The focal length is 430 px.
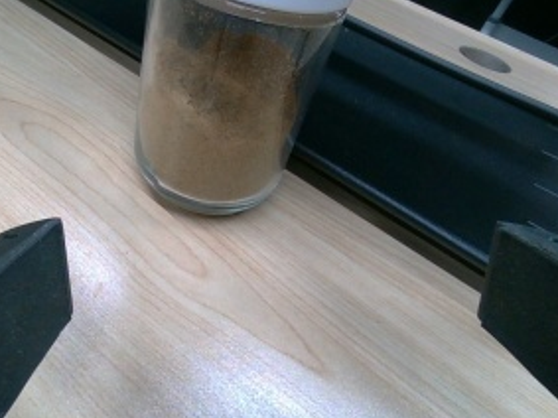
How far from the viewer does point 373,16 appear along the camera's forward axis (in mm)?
324

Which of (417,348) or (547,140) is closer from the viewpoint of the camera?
(417,348)

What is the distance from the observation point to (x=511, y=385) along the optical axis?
0.113 metres

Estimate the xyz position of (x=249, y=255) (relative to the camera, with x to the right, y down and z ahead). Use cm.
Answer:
(-0.8, 1.3, 11.7)

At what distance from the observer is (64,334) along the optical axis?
0.280 ft

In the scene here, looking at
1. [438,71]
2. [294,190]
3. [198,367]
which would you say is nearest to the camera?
[198,367]

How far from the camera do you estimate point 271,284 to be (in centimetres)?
11.2

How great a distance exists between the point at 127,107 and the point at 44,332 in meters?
0.110

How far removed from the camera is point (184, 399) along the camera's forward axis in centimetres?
8.4

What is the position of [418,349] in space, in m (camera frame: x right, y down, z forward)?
(0.035, 0.035, 0.112)

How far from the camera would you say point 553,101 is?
289 mm

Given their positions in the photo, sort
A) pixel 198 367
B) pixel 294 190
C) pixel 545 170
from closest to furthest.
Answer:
pixel 198 367
pixel 294 190
pixel 545 170

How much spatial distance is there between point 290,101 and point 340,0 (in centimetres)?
2.5

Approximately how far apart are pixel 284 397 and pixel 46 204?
0.077 metres

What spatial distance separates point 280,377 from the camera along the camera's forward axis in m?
0.094

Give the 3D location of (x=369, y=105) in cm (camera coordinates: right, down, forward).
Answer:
(3.7, -4.4, 18.4)

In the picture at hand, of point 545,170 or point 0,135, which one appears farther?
point 545,170

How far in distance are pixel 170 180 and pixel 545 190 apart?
0.143m

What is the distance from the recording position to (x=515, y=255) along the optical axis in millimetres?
65

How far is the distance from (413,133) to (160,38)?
0.376 feet

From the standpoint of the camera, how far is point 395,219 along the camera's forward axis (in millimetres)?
147

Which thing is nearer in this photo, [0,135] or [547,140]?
[0,135]

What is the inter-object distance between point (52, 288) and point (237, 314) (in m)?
0.052
